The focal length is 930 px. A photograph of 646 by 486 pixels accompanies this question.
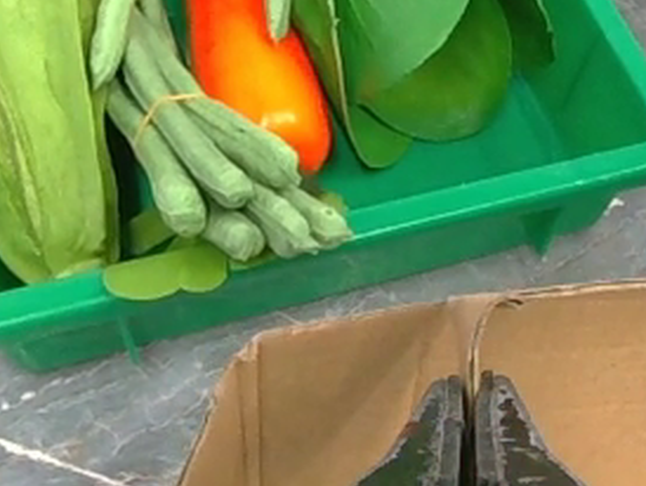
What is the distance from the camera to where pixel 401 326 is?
15.6 centimetres

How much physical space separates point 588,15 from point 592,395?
208mm

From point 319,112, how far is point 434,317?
0.623 ft

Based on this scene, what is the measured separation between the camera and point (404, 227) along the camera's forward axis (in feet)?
0.931

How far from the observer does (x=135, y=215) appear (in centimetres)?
34.8

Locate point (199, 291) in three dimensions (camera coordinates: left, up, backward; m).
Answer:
(0.033, -0.013, -0.261)

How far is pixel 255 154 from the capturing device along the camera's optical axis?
0.269 meters

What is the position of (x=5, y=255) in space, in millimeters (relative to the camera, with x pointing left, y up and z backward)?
(94, -4, -298)

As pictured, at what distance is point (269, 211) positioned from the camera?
0.257 metres

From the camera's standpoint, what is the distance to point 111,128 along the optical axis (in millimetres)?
353

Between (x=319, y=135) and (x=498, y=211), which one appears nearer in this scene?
(x=498, y=211)

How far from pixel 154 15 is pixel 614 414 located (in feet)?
0.860

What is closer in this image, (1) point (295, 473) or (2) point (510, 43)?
(1) point (295, 473)

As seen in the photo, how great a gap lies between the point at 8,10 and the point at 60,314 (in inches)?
3.92

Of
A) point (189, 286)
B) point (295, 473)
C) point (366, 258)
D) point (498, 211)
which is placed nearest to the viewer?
point (295, 473)

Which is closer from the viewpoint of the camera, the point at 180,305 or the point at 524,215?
the point at 180,305

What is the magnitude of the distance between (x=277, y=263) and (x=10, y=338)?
7.3 centimetres

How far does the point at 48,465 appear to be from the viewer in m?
0.303

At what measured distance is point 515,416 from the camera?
0.123 metres

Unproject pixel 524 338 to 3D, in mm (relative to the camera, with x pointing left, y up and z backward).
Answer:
(-35, -17, -159)

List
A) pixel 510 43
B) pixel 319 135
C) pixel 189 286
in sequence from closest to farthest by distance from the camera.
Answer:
1. pixel 189 286
2. pixel 319 135
3. pixel 510 43

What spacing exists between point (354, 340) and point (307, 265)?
124 mm

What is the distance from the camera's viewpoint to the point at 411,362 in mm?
160
